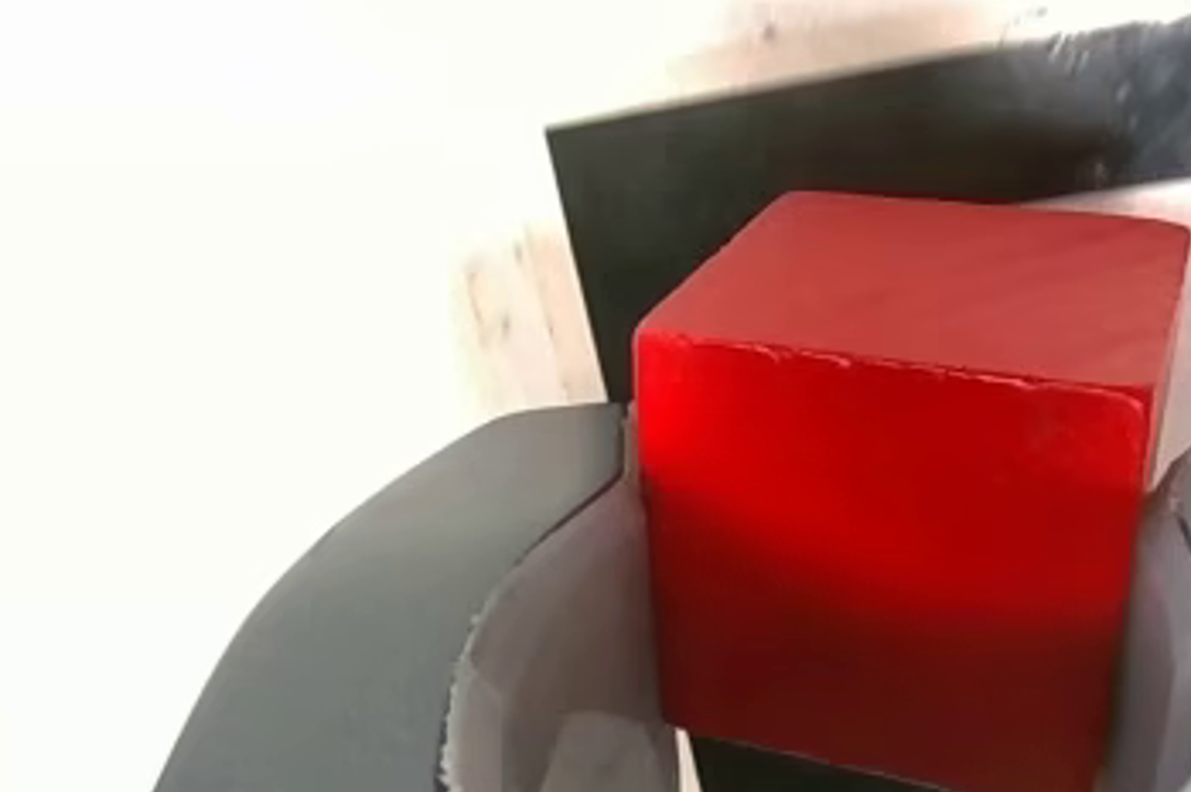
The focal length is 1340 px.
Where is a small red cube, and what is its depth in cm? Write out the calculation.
Location: (906, 489)
Edges: (640, 441), (1138, 519)
Size in the image = √((1138 − 640)² + (519 − 441)²) = 504 px
True size ≈ 4.0 cm
Distance from the camera = focal length × true size / size in the image = 1340 × 4.0 / 504 = 10.6 cm
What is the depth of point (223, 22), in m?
0.159
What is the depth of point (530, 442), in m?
0.113
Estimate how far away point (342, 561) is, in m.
0.097
